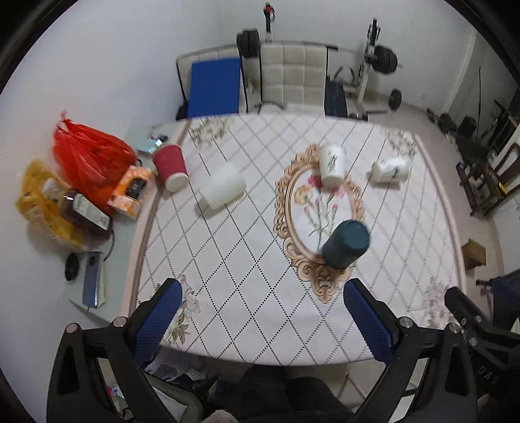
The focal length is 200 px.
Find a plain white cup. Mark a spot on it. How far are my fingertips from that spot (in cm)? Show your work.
Where the fingertips would meet: at (261, 273), depth ~ 13.1 cm
Plain white cup: at (223, 190), depth ~ 41.6 cm
Ahead = object depth - fingertip depth = 41.6 - 13.1 = 28.5 cm
Right of the fingertips ~ -8.2 cm
Down from the fingertips ~ -9.8 cm
Straight-line distance = sqrt(ahead**2 + right**2 + down**2) = sqrt(28.5**2 + (-8.2)**2 + (-9.8)**2) = 31.2 cm
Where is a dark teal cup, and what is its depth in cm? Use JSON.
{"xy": [345, 243], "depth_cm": 29.1}
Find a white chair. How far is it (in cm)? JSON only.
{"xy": [292, 76], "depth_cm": 95.4}
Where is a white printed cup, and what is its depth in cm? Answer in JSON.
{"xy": [331, 164], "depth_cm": 41.8}
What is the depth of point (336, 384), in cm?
75.2
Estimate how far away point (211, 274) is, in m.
0.385
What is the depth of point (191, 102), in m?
0.931
